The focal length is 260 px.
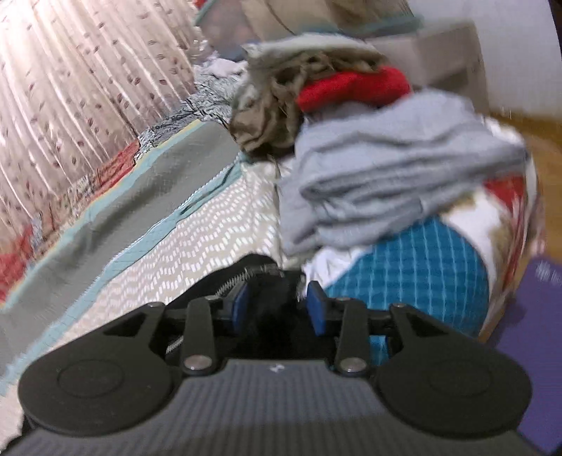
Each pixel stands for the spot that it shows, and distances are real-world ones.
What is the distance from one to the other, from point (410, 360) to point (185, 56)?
1.514m

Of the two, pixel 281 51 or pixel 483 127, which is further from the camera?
pixel 281 51

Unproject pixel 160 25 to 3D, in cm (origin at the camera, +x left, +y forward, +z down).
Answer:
(60.7, 96.0, -106.0)

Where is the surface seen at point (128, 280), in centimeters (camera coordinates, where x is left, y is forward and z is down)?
(23.3, 36.0, 8.2)

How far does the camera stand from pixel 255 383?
0.165 ft

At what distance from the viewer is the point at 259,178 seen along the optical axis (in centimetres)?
36.4

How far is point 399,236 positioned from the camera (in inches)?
8.00

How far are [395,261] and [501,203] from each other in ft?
0.412

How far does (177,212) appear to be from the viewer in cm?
45.6

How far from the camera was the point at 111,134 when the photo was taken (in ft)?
3.592

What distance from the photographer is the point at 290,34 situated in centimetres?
55.6

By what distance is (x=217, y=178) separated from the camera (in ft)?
1.533

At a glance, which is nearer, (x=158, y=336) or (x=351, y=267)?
(x=158, y=336)

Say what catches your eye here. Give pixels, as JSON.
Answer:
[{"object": "black pants", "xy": [260, 277]}]

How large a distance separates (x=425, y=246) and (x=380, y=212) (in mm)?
48

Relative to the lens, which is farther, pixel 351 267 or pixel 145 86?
pixel 145 86

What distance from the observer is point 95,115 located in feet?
3.292

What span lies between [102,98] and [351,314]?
1.453 m
